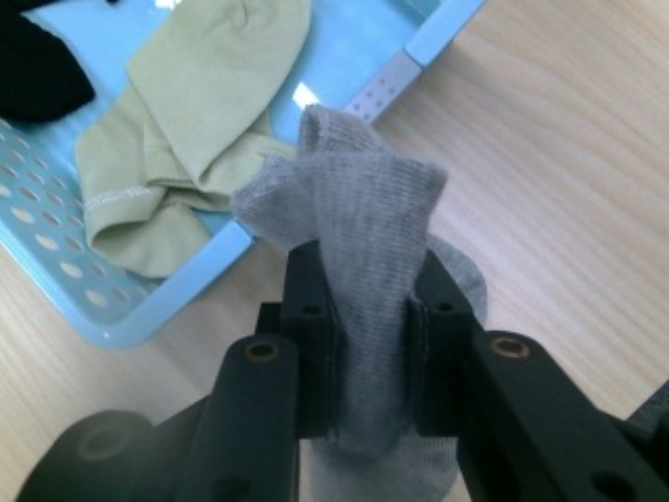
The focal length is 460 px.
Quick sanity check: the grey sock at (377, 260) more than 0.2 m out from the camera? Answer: No.
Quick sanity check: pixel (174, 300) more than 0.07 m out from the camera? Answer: Yes.
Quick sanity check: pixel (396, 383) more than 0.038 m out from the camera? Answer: Yes.
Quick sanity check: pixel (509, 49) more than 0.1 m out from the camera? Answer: Yes.
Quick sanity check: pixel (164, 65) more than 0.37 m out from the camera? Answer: No.
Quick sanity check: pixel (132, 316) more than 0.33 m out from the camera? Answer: No.
